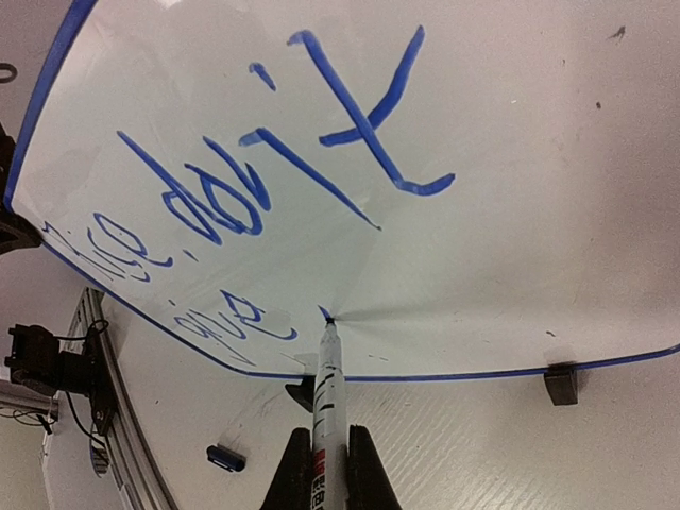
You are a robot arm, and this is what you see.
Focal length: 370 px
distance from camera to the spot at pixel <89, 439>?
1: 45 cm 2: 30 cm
1
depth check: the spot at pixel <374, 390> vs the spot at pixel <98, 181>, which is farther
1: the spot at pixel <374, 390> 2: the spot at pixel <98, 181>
1
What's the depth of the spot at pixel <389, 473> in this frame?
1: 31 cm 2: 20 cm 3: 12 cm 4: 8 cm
2
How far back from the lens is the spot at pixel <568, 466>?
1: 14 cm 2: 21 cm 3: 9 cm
1
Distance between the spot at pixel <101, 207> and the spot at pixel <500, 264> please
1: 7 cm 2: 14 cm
2
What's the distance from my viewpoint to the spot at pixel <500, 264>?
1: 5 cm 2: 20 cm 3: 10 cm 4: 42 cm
3
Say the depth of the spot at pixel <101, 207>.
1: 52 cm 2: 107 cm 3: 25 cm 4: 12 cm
4
